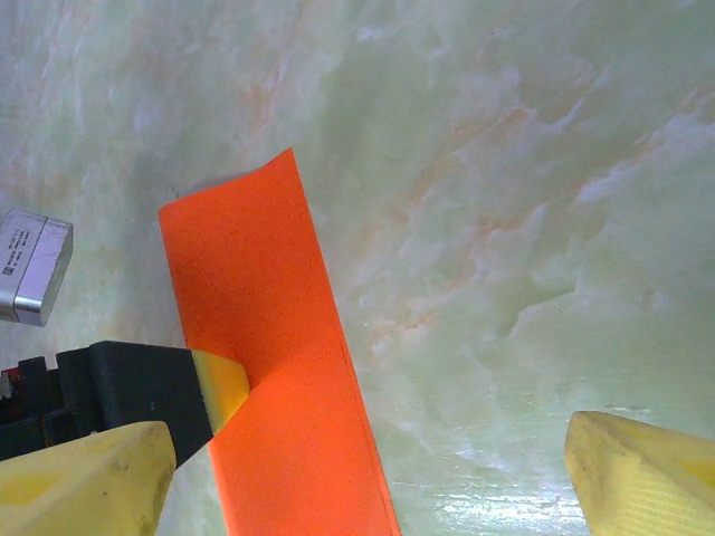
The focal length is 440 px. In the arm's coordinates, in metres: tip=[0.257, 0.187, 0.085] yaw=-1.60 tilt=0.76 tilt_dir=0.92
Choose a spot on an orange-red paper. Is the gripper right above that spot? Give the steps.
Orange-red paper: pixel (296, 462)
Going straight down, the gripper lands at: (498, 368)
Error right in the picture ≈ -0.101 m
Error up in the picture ≈ -0.060 m
Picture right, in the arm's axes = (cos(yaw), sin(yaw)) = (cos(-1.60), sin(-1.60)) = (-0.029, -1.000)
Picture up, in the arm's axes = (-sin(yaw), cos(yaw)) = (1.000, -0.029)
Move = error right × picture right + error up × picture up = -0.101 × (-0.029, -1.000) + (-0.060) × (1.000, -0.029) = (-0.057, 0.103) m
Target = tip + move = (0.257, 0.187) + (-0.057, 0.103) = (0.200, 0.290) m
Distance to move = √((-0.057)² + 0.103²) = 0.118 m
Lined up (within 0.02 m)? 0.118 ≥ 0.02, so no
